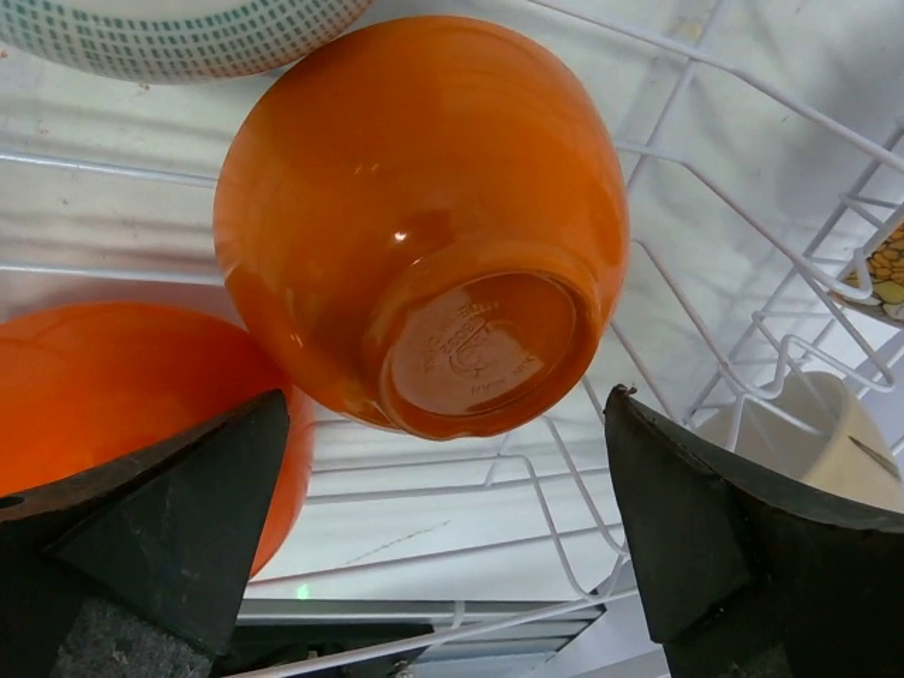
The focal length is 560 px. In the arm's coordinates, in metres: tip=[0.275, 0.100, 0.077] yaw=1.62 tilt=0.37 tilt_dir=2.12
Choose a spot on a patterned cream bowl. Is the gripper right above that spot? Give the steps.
Patterned cream bowl: at (143, 41)
Spot straight below the gripper: (443, 404)
Error right in the picture: about -0.043 m
Error up in the picture: about 0.092 m
Picture right, in the arm's axes = (cos(yaw), sin(yaw)) = (cos(1.62), sin(1.62)) = (-0.049, 0.999)
Picture up, in the arm's axes = (-sin(yaw), cos(yaw)) = (-0.999, -0.049)
Move = error right * picture right + error up * picture up = -0.043 * (-0.049, 0.999) + 0.092 * (-0.999, -0.049) = (-0.090, -0.047) m
New position = tip + move = (0.275, 0.100) + (-0.090, -0.047) = (0.185, 0.053) m
Length of the move = sqrt((-0.090)^2 + (-0.047)^2) = 0.102 m
Lined up (within 0.02 m)? 0.102 >= 0.02, so no
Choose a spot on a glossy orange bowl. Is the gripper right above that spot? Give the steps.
Glossy orange bowl: at (421, 212)
Spot straight below the gripper: (443, 404)
Error right in the picture: about -0.004 m
Error up in the picture: about 0.061 m
Picture right, in the arm's axes = (cos(yaw), sin(yaw)) = (cos(1.62), sin(1.62)) = (-0.049, 0.999)
Picture up, in the arm's axes = (-sin(yaw), cos(yaw)) = (-0.999, -0.049)
Move = error right * picture right + error up * picture up = -0.004 * (-0.049, 0.999) + 0.061 * (-0.999, -0.049) = (-0.061, -0.007) m
New position = tip + move = (0.275, 0.100) + (-0.061, -0.007) = (0.214, 0.093) m
Length of the move = sqrt((-0.061)^2 + (-0.007)^2) = 0.061 m
Lined up (within 0.02 m)? 0.061 >= 0.02, so no
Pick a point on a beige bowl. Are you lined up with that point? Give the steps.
Beige bowl: at (849, 465)
Spot straight below the gripper: (443, 404)
Error right in the picture: about 0.138 m
Error up in the picture: about -0.049 m
Picture right, in the arm's axes = (cos(yaw), sin(yaw)) = (cos(1.62), sin(1.62)) = (-0.049, 0.999)
Picture up, in the arm's axes = (-sin(yaw), cos(yaw)) = (-0.999, -0.049)
Move = error right * picture right + error up * picture up = 0.138 * (-0.049, 0.999) + (-0.049) * (-0.999, -0.049) = (0.042, 0.140) m
New position = tip + move = (0.275, 0.100) + (0.042, 0.140) = (0.317, 0.240) m
Length of the move = sqrt(0.042^2 + 0.140^2) = 0.146 m
Lined up (within 0.02 m)? 0.146 >= 0.02, so no
